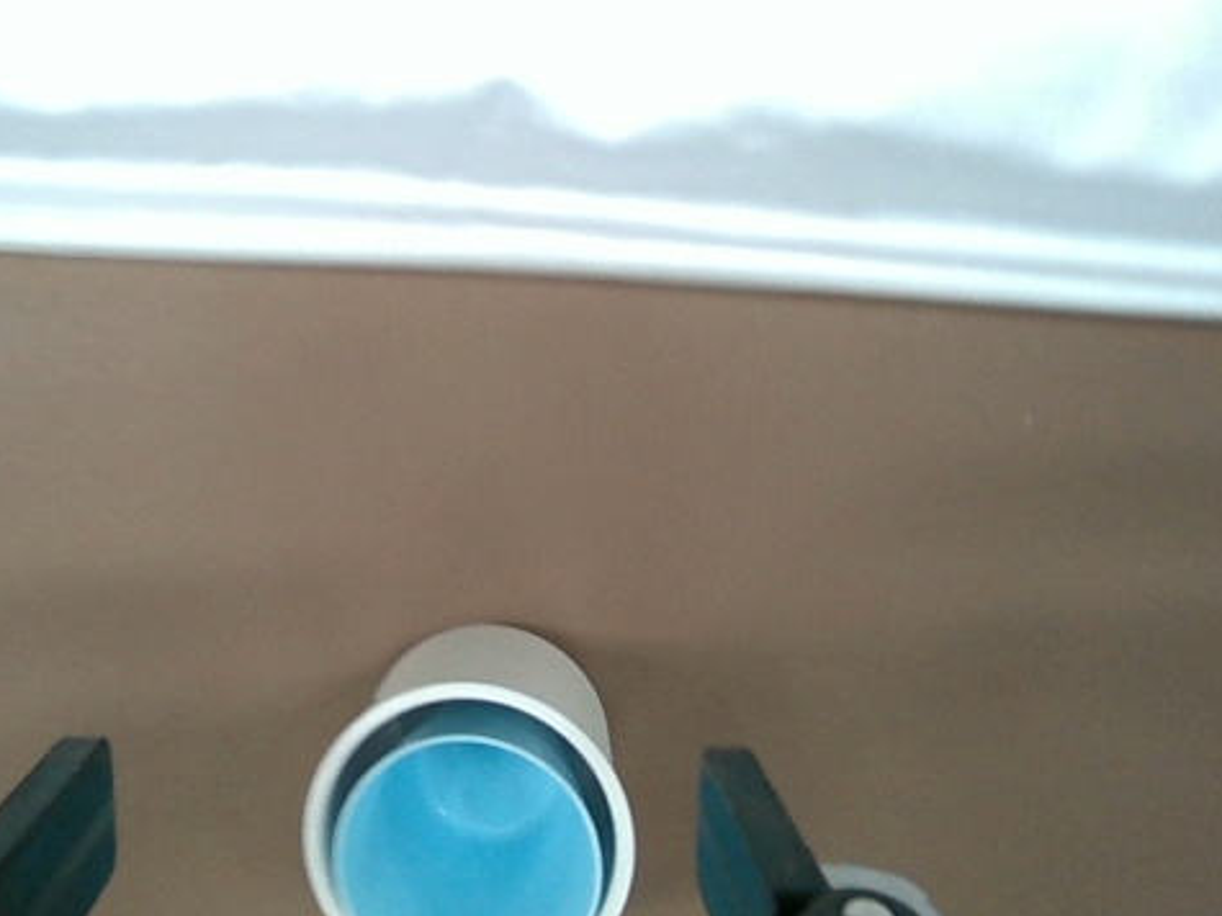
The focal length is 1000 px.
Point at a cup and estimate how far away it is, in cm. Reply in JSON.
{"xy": [425, 894], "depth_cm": 28.6}
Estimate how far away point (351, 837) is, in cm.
27.5
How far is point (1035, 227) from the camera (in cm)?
32.1
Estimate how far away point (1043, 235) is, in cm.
32.0
